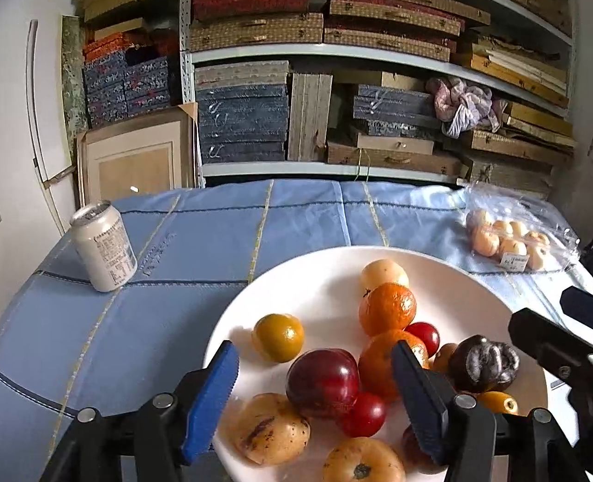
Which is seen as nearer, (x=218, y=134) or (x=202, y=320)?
(x=202, y=320)

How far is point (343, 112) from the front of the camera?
120.9 cm

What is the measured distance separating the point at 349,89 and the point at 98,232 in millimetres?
1174

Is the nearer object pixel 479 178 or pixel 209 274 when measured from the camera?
pixel 209 274

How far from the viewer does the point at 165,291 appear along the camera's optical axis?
0.274 meters

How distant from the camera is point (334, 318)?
0.235 meters

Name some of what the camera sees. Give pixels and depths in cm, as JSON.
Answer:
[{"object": "glossy white plate", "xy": [324, 281], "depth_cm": 25.9}, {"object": "dark plum", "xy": [322, 382], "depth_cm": 12.8}, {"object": "metal can", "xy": [104, 246], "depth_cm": 24.6}]

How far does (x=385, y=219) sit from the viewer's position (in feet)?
1.273

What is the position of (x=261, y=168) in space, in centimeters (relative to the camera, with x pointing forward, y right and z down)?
(122.5, -15.6, -32.1)

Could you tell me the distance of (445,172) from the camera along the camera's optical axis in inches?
45.99

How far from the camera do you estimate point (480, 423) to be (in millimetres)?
53

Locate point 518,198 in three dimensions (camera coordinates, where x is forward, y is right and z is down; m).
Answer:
(0.323, 0.324, -0.074)

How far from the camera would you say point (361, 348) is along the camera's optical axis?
0.208 metres

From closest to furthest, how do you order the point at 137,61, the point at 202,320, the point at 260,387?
the point at 260,387 < the point at 202,320 < the point at 137,61

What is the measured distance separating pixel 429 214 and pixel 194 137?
0.983m

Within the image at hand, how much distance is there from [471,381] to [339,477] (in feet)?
0.338

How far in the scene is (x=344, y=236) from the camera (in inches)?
14.03

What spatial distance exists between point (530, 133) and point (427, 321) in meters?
1.300
